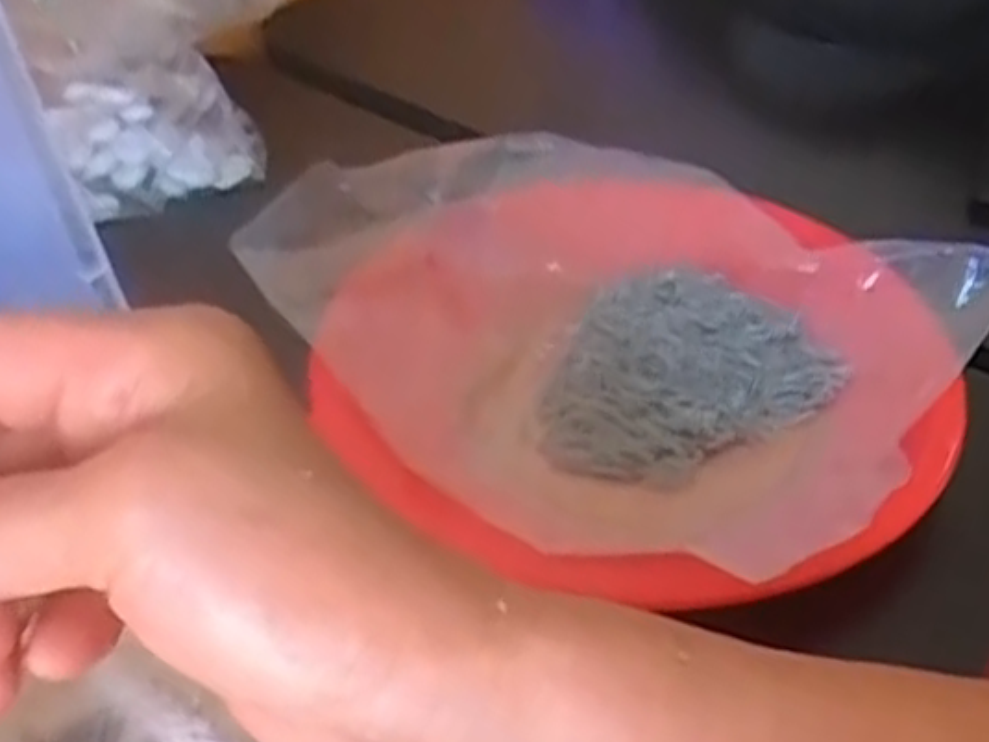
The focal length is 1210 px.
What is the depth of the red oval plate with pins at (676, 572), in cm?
45.1
